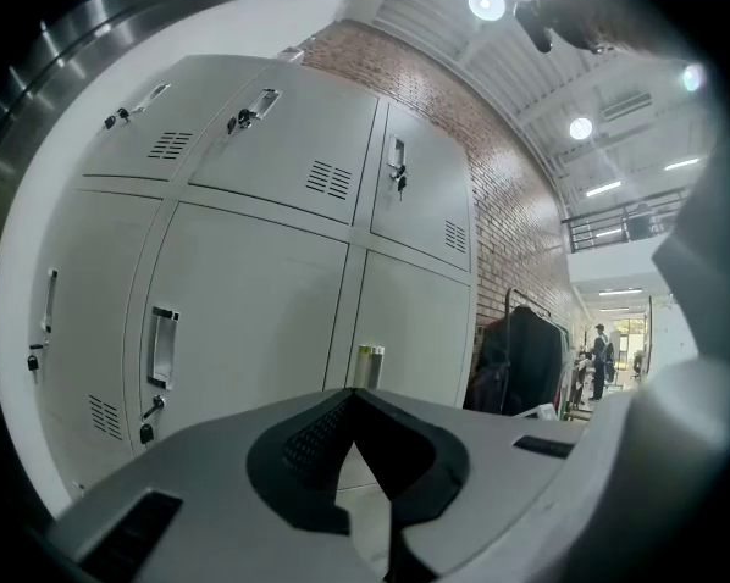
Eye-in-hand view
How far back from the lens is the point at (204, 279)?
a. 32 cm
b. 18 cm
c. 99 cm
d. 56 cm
b. 18 cm
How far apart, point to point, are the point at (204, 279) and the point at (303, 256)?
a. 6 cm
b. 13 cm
b. 13 cm
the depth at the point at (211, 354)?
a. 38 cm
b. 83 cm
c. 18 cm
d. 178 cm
c. 18 cm
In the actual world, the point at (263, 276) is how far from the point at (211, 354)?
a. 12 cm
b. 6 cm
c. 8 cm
a. 12 cm
